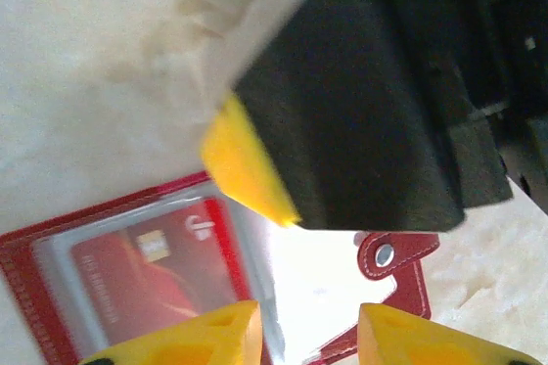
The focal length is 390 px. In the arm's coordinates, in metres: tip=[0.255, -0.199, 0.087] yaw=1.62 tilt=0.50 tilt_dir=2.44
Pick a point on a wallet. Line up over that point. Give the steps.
Wallet: pixel (110, 273)
Where the gripper would land: (248, 245)
Gap right in the picture ≈ -0.053 m
Gap up in the picture ≈ -0.007 m
Picture right, in the arm's axes = (cos(yaw), sin(yaw)) = (cos(1.62), sin(1.62)) = (-0.049, 0.999)
Picture up, in the arm's axes = (-sin(yaw), cos(yaw)) = (-0.999, -0.049)
Move = gap right · picture right + gap up · picture up = -0.053 · (-0.049, 0.999) + (-0.007) · (-0.999, -0.049) = (0.010, -0.053) m
Goal = tip + move = (0.255, -0.199) + (0.010, -0.053) = (0.265, -0.252) m
Distance to move = √(0.010² + (-0.053)²) = 0.054 m
Lined up to begin with (within 0.02 m)? 0.054 ≥ 0.02, so no
